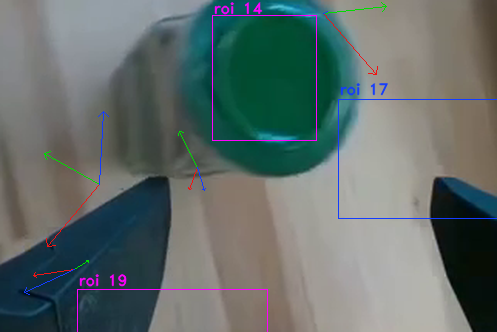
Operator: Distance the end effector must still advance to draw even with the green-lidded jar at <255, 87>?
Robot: 0.008 meters along the approach axis.
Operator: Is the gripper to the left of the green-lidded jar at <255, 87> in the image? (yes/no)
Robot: no
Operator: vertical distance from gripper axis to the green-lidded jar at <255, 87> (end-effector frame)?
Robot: Estimate: 0.022 meters up.
